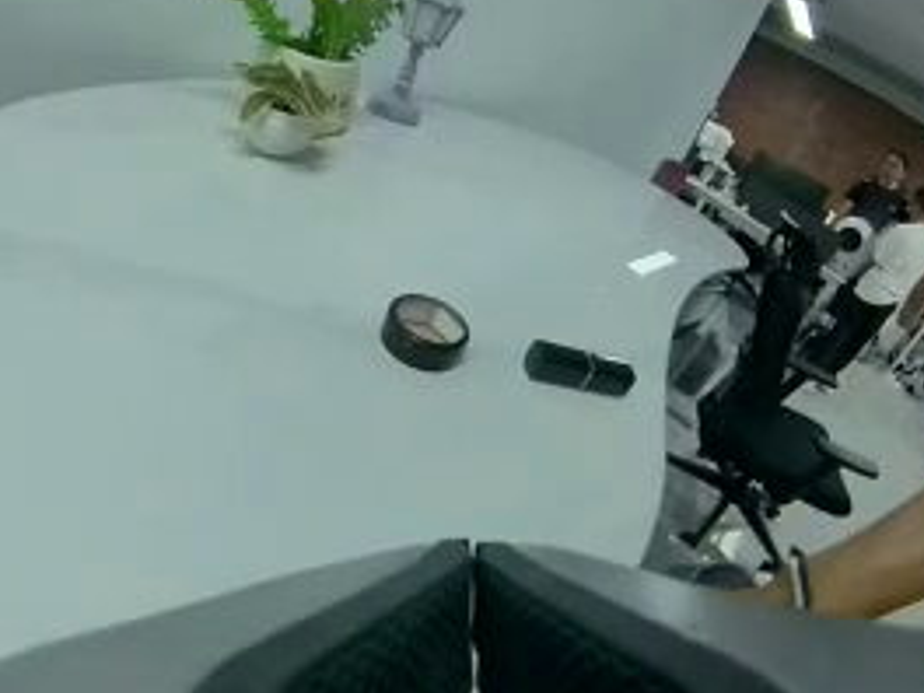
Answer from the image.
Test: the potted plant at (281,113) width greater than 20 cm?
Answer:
no
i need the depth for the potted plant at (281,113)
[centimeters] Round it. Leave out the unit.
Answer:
41
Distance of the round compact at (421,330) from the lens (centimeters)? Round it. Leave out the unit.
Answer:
29
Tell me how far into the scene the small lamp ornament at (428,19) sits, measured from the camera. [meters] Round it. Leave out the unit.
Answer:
0.63
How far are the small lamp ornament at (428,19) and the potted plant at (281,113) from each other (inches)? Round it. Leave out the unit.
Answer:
12
